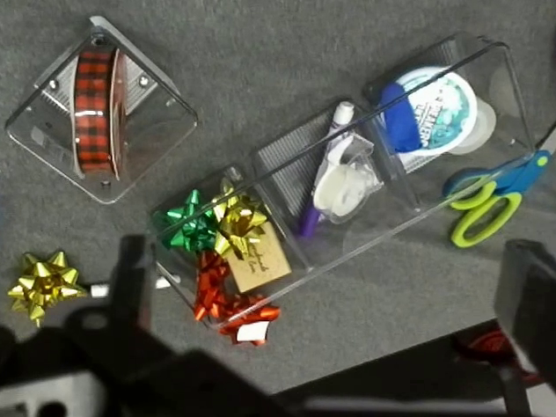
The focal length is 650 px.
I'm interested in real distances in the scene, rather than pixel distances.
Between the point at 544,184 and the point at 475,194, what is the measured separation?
0.272ft

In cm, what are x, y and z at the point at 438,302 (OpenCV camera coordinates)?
(17.9, 10.5, 75.3)

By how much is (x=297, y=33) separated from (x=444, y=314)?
1.311ft

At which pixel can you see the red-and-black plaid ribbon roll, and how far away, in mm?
(94, 116), 410 mm

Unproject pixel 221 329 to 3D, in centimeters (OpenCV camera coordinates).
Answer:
(-5.8, 12.3, 65.7)

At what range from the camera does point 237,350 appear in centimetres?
72.0

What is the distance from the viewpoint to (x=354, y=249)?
636mm

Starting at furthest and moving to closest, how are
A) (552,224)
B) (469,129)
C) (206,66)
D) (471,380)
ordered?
(471,380)
(552,224)
(469,129)
(206,66)

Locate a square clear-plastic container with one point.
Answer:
[159, 136]

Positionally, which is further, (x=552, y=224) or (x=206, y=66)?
(x=552, y=224)

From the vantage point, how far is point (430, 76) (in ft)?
1.767

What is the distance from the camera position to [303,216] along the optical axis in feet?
2.043

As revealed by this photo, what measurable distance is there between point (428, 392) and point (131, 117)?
3.030ft

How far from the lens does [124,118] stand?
0.486 m

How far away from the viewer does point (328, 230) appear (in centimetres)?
63.7

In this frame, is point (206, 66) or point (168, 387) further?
point (206, 66)

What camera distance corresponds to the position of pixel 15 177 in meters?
0.530

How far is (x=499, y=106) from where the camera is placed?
0.591 m

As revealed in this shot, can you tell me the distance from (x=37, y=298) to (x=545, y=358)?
1.733ft
